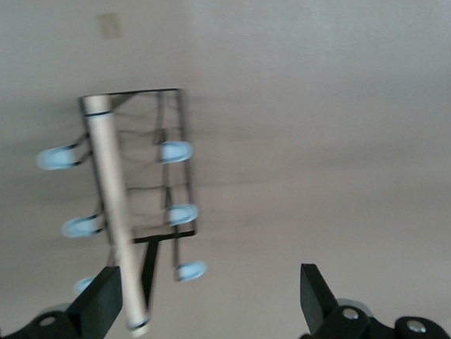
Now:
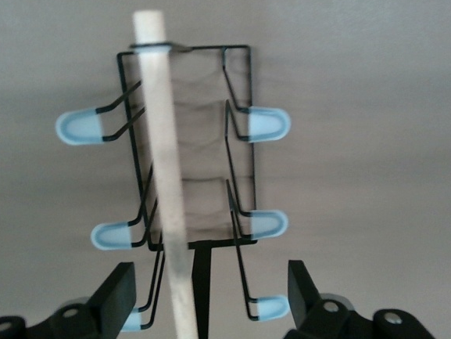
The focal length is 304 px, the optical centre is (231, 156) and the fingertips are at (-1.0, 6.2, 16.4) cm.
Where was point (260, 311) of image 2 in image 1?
[182, 274]
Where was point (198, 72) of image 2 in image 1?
[142, 108]
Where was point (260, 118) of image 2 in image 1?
[172, 148]
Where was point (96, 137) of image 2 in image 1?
[66, 164]
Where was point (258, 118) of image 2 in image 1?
[171, 148]
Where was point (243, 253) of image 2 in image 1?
[181, 242]
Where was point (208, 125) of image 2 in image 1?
[152, 147]
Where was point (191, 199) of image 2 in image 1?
[143, 203]
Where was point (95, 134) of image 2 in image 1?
[65, 162]
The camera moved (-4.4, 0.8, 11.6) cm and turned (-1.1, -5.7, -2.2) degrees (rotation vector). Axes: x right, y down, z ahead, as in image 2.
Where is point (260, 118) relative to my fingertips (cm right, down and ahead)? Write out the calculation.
In image 1: (172, 148)
Lens distortion: small
Corrected for the turn = (172, 148) rotated by (1.1, 5.7, 2.2) degrees = (203, 141)
Parallax in x = 203 - 260 = -57 px
Pixels from centre = 203 - 231 = -28 px
Depth = (focal length * move right - pixels from centre * move ahead) / parallax = (304 * (-4.4) - (-28) * 11.6) / (-57) = (-1337.6 - (-324.8)) / (-57) = -1012.8 / (-57) = 17.8 cm
Right of the camera = (x - centre x) * depth / focal length = (260 - 231) * 17.8 / 304 = 1.7 cm
Down from the camera = (y - centre y) * depth / focal length = (118 - 156) * 17.8 / 304 = -2.2 cm
Offset = (right, down, depth) - fingertips = (1.7, -2.2, 17.8) - (-1.0, 6.2, 16.4) = (2.7, -8.4, 1.4) cm
If I closed now, would that point be between the fingertips? no
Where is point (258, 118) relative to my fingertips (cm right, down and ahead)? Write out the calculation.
In image 1: (171, 148)
Lens distortion: small
Corrected for the turn = (171, 148) rotated by (1.1, 5.7, 2.2) degrees = (202, 141)
Parallax in x = 202 - 258 = -56 px
Pixels from centre = 202 - 231 = -29 px
Depth = (focal length * move right - pixels from centre * move ahead) / parallax = (304 * (-4.4) - (-29) * 11.6) / (-56) = (-1337.6 - (-336.4)) / (-56) = -1001.2 / (-56) = 17.9 cm
Right of the camera = (x - centre x) * depth / focal length = (258 - 231) * 17.9 / 304 = 1.6 cm
Down from the camera = (y - centre y) * depth / focal length = (118 - 156) * 17.9 / 304 = -2.2 cm
Offset = (right, down, depth) - fingertips = (1.6, -2.2, 17.9) - (-1.0, 6.2, 16.4) = (2.6, -8.4, 1.5) cm
If I closed now, would that point be between the fingertips? no
